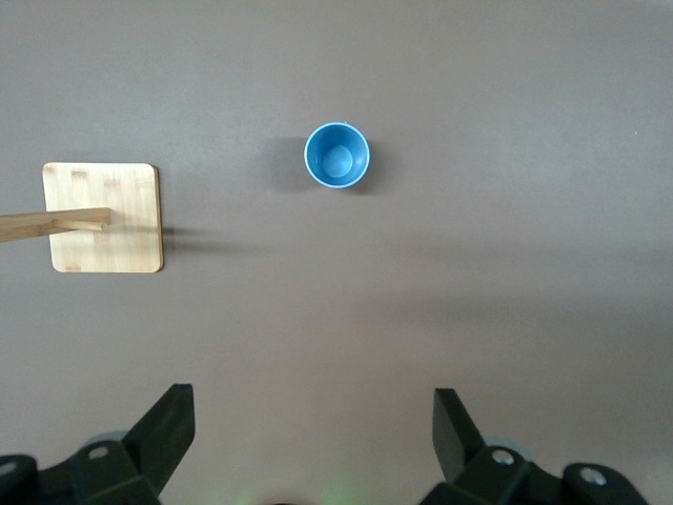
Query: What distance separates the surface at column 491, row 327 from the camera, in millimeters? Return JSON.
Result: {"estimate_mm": 645}
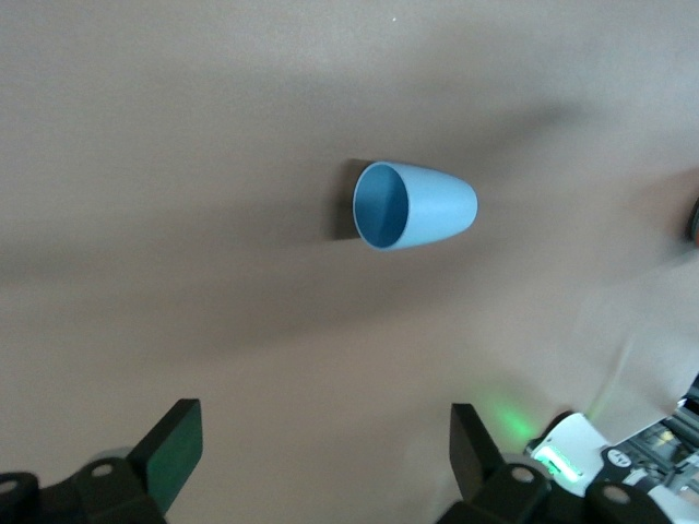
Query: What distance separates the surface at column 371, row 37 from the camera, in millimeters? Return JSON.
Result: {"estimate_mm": 346}
